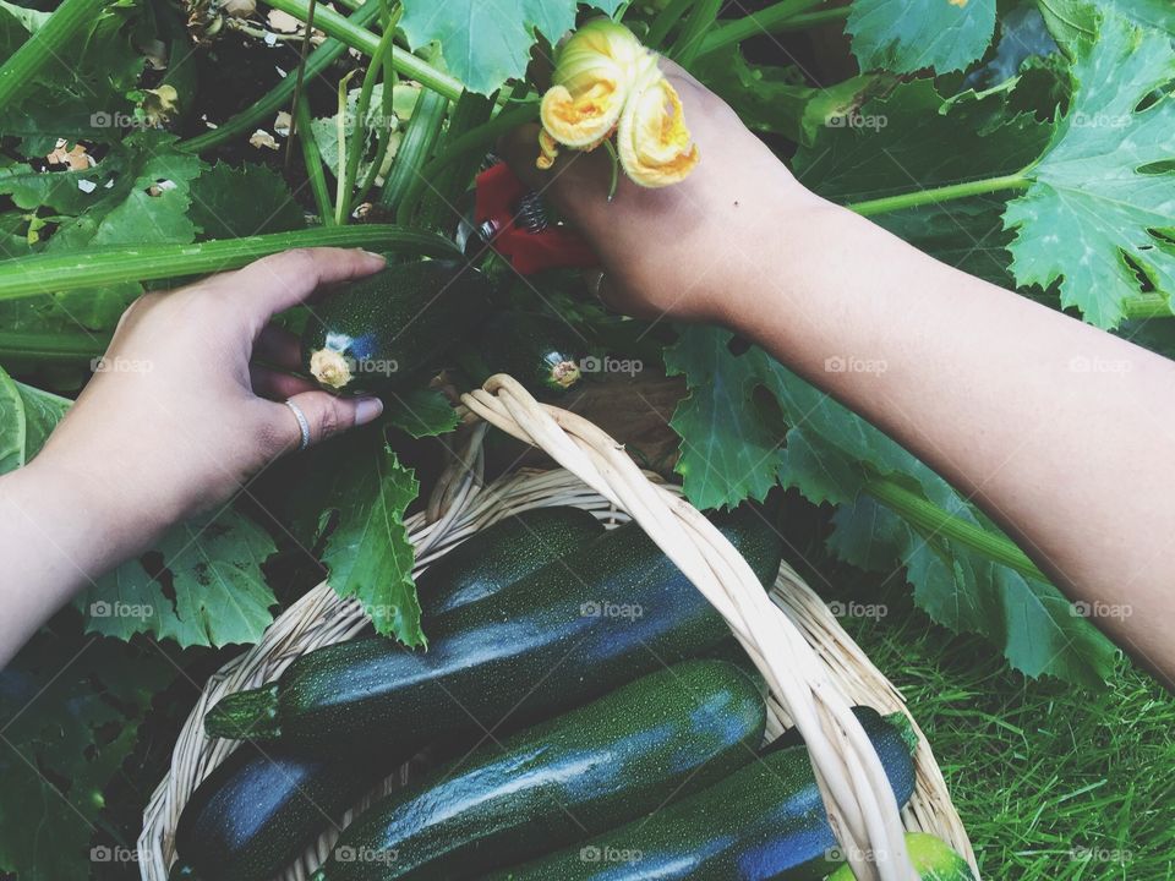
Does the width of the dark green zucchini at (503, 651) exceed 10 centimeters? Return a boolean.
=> False
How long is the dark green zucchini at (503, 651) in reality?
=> 29.7 centimeters.
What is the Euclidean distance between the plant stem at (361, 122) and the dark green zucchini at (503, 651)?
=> 28.5 centimeters.
